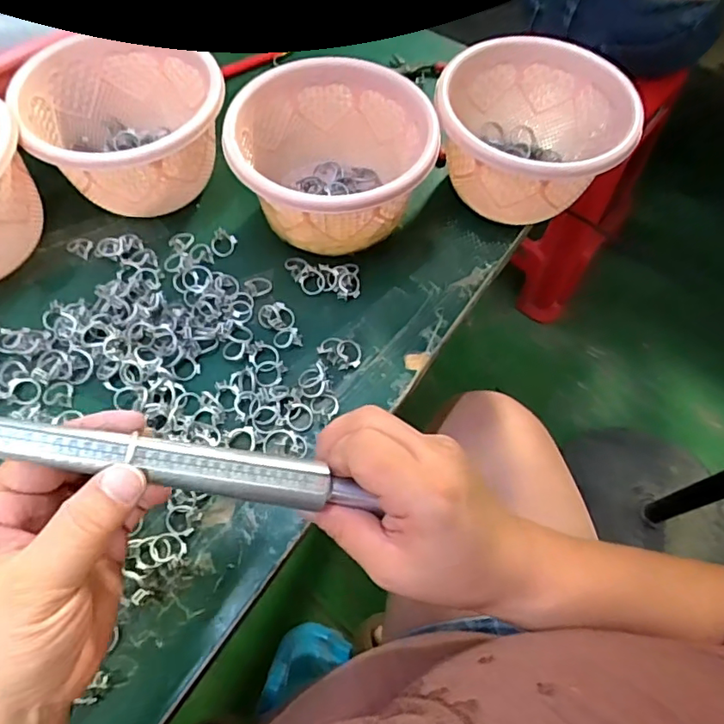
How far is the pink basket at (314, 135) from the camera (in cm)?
41.1
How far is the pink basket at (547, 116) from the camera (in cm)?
42.9
